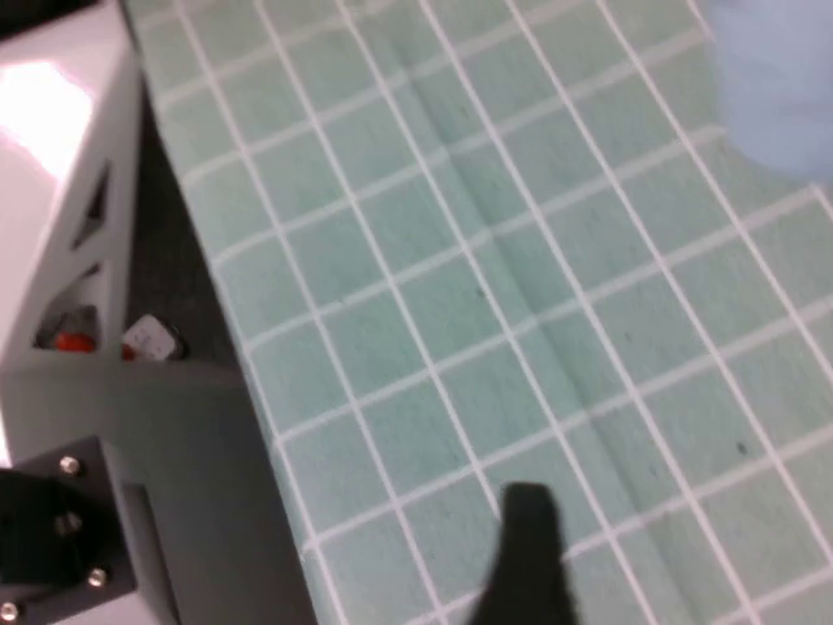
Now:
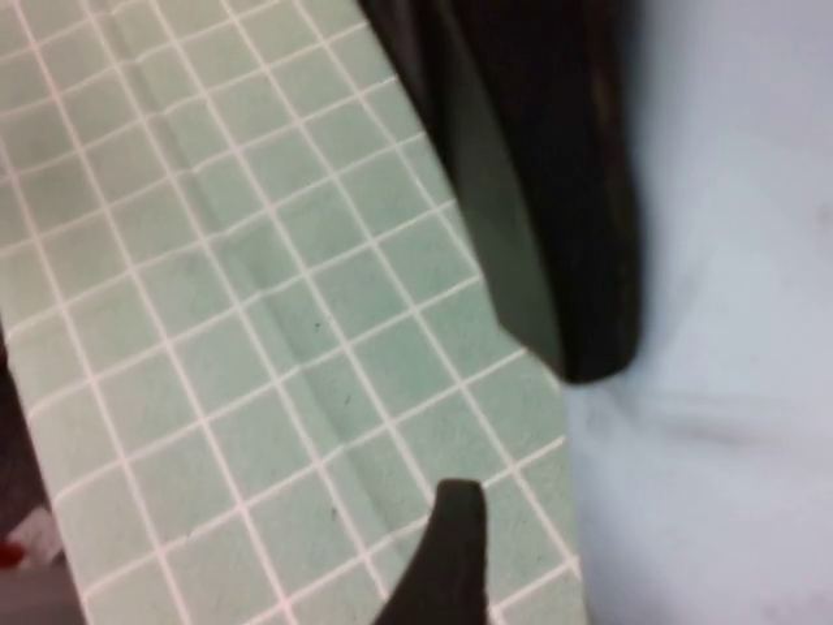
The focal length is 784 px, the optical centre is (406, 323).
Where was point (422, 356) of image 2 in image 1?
[572, 147]
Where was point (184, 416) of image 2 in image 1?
[333, 192]
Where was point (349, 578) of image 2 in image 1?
[494, 353]
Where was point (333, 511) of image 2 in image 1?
[479, 291]
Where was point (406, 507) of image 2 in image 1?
[551, 292]
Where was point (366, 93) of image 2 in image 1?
out of view
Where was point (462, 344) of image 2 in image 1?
[615, 137]
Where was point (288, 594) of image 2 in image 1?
[435, 362]
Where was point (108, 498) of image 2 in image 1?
[264, 264]
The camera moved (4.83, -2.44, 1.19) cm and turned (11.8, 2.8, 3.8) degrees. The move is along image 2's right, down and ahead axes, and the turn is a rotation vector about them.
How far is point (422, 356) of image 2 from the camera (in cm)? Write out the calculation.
Match in image 1: (572, 147)
Lens distortion: small
Without the rotation = (572, 147) rotated by (-11.8, -2.8, -3.8) degrees = (522, 303)
Shift in x = 522 - 422 = 100 px
Pixels from centre = 522 - 406 = 116 px
Depth = (focal length · move right - pixels from centre · move ahead) / shift = (784 · 4.83 - 116 · 1.19) / 100 = (3786.72 - 138.04) / 100 = 3648.68 / 100 = 36.5 cm
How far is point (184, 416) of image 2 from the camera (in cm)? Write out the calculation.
Match in image 1: (333, 192)
Lens distortion: small
Without the rotation = (333, 192) rotated by (-11.8, -2.8, -3.8) degrees = (292, 361)
Shift in x = 292 - 184 = 108 px
Pixels from centre = 292 - 406 = -114 px
Depth = (focal length · move right - pixels from centre · move ahead) / shift = (784 · 4.83 - (-114) · 1.19) / 108 = (3786.72 - (-135.66)) / 108 = 3922.38 / 108 = 36.3 cm
